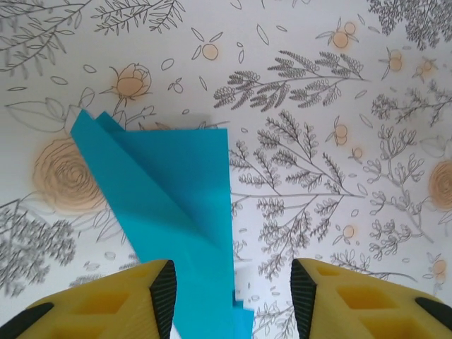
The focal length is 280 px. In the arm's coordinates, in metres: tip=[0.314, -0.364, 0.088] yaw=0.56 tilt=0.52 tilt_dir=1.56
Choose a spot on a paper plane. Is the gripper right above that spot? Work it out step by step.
Paper plane: at (170, 212)
Going straight down, the gripper lands at: (202, 232)
Error right in the image ≈ -0.017 m
Error up in the image ≈ 0.012 m
Image right, in the arm's axes = (cos(yaw), sin(yaw)) = (cos(0.56), sin(0.56)) = (0.847, 0.531)
Image up, in the arm's axes = (-sin(yaw), cos(yaw)) = (-0.531, 0.847)
Move = error right * image right + error up * image up = -0.017 * (0.847, 0.531) + 0.012 * (-0.531, 0.847) = (-0.021, 0.001) m
Goal = tip + move = (0.314, -0.364) + (-0.021, 0.001) = (0.293, -0.363) m
Distance to move = sqrt((-0.021)^2 + 0.001^2) = 0.021 m
Lined up (within 0.02 m)? 0.021 >= 0.02, so no
